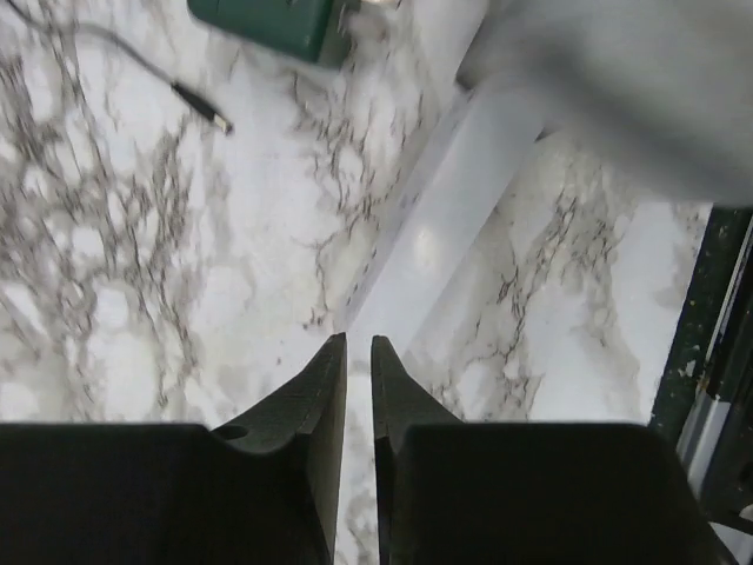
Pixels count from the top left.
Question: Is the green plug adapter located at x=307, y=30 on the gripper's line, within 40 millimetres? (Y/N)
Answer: N

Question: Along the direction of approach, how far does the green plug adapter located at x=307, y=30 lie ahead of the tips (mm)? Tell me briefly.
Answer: The green plug adapter located at x=307, y=30: 111 millimetres.

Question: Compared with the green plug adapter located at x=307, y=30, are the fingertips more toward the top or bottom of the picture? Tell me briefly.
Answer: The fingertips are nearer the bottom of the picture than the green plug adapter located at x=307, y=30.

